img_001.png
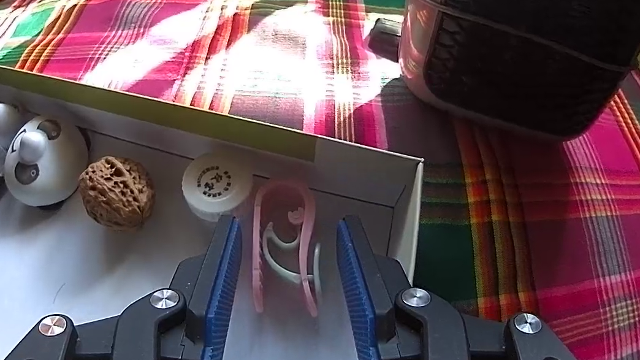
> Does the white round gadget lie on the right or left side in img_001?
Left.
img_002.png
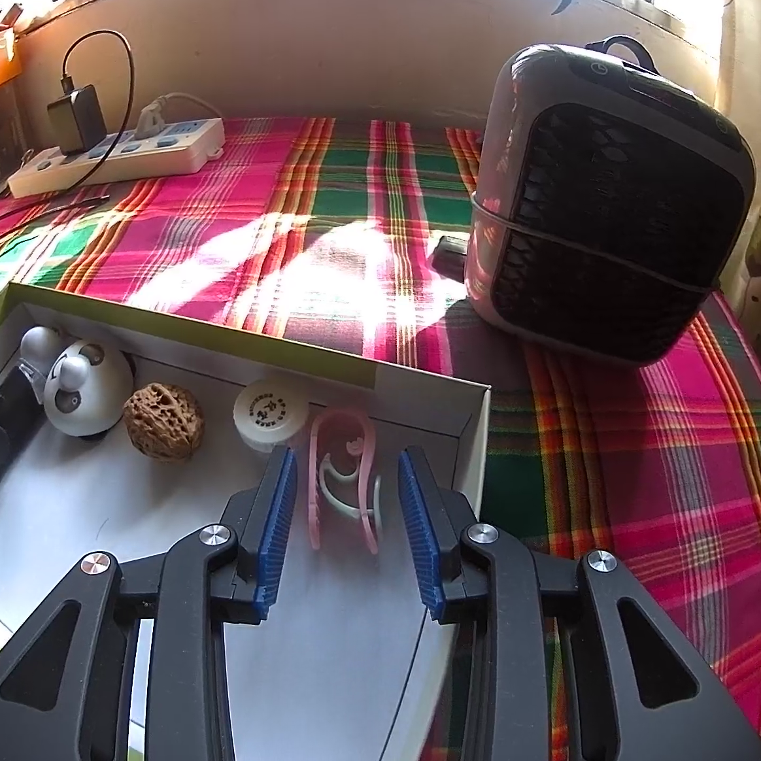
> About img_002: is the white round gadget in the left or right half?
Left.
